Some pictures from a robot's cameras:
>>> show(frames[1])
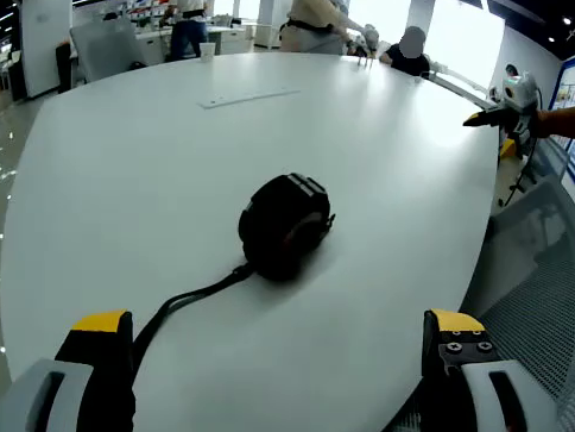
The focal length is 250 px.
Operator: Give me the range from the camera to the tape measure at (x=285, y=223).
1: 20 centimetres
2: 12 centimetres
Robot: 1
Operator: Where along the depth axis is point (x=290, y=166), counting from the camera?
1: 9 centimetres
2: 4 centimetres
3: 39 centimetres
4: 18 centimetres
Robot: 3
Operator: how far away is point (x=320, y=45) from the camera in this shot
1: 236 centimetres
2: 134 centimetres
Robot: 2
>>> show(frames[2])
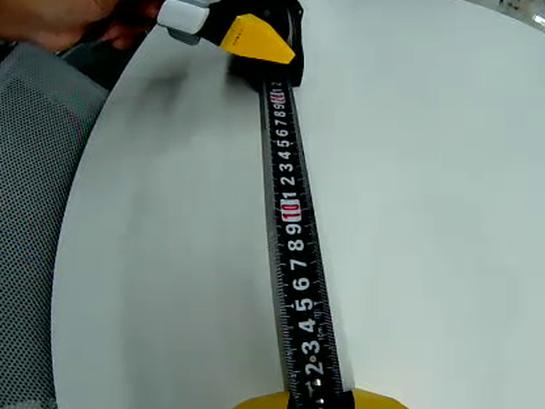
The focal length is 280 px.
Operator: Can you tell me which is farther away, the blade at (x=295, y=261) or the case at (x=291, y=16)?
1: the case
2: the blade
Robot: 1
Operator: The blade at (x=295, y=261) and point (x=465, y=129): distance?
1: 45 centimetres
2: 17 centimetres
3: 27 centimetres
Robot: 2
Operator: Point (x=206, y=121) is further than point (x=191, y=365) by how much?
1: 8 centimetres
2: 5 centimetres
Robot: 1
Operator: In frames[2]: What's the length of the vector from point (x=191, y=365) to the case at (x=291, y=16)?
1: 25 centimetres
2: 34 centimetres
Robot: 1
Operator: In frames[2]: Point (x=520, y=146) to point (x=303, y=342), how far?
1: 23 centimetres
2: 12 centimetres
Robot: 1
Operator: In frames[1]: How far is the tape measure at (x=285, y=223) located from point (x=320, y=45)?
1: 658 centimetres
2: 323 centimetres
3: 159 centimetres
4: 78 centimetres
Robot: 3
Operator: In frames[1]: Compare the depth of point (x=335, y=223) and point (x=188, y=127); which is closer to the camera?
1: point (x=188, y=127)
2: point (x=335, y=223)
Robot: 2
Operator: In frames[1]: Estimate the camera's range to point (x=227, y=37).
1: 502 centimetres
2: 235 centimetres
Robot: 2
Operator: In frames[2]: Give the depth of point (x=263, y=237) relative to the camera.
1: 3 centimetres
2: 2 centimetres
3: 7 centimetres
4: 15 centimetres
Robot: 4
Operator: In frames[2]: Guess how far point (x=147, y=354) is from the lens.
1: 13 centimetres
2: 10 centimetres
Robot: 1
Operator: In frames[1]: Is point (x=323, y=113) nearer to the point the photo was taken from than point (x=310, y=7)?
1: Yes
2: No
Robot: 1
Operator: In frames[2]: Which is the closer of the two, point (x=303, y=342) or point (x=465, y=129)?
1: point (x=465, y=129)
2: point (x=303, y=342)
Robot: 2
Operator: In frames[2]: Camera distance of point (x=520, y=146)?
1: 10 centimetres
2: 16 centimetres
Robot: 2
